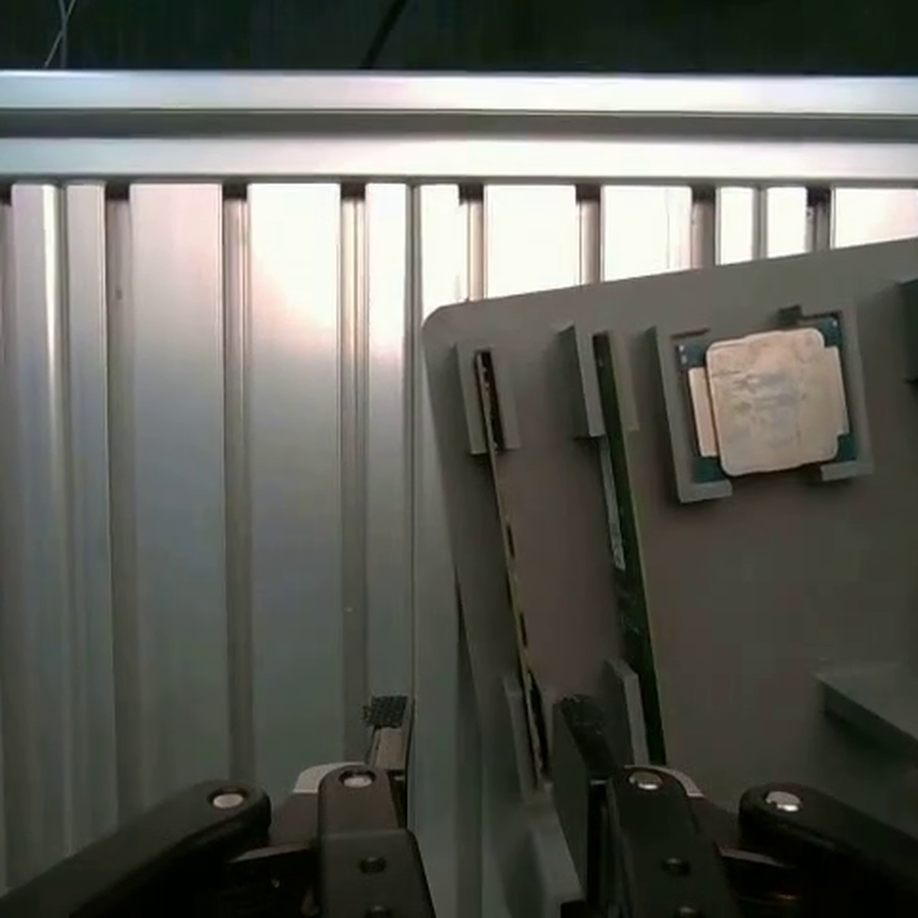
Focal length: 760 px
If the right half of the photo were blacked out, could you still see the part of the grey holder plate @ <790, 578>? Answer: no
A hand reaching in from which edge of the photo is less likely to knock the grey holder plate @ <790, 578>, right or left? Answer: left
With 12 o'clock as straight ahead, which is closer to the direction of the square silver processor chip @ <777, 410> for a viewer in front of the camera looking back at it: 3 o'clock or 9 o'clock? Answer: 9 o'clock
